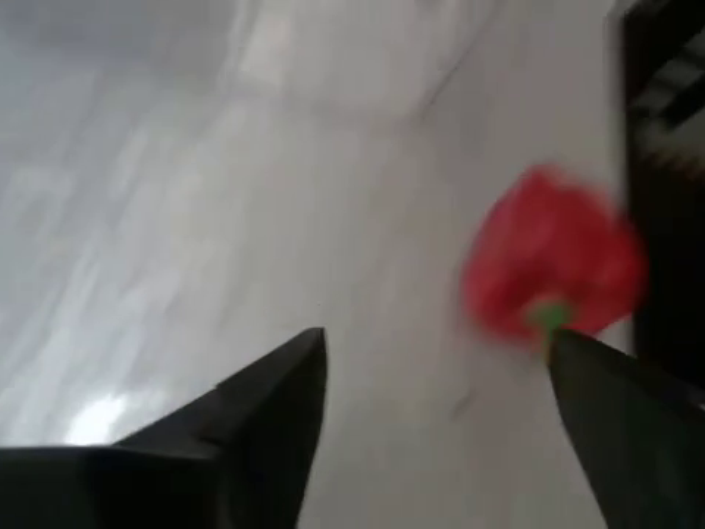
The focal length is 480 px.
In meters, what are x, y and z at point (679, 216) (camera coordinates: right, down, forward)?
(0.208, -0.031, 0.283)

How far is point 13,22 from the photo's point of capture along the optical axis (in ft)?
0.81

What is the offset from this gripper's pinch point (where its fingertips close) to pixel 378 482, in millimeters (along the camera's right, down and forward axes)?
(-9, 72, 92)

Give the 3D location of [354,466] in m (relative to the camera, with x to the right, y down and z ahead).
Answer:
(0.001, 0.086, 0.201)

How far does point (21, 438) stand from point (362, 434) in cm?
12.9

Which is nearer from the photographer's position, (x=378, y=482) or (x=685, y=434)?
(x=685, y=434)

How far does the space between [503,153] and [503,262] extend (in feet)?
0.36

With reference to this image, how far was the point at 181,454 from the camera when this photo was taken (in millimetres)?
56

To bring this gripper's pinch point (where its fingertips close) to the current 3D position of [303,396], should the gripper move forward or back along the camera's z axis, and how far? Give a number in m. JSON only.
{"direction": "back", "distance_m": 0.021}

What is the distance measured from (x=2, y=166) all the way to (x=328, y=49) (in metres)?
0.17

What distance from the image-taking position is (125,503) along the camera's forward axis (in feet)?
0.14

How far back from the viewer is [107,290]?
21.0 centimetres

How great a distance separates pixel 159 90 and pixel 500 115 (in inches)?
7.49

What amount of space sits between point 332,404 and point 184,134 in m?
0.15

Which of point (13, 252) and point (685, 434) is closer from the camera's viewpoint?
point (685, 434)

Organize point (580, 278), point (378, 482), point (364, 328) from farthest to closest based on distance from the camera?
point (364, 328)
point (378, 482)
point (580, 278)

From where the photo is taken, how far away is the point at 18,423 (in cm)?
18.8

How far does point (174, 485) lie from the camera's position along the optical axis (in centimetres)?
4.9

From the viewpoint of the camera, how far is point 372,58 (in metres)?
0.28

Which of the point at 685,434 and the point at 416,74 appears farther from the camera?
the point at 416,74

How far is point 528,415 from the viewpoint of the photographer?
0.22 m

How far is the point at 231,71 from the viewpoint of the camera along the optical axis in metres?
0.26

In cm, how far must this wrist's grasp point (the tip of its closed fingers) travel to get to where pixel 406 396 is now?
11.4

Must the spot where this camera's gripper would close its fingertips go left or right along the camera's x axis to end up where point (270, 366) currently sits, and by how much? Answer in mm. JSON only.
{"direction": "left", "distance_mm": 34}

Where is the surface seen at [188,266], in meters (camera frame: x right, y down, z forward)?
(-0.072, 0.001, 0.219)

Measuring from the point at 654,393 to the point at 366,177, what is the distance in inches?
7.82

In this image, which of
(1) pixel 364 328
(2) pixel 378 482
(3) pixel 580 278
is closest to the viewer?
(3) pixel 580 278
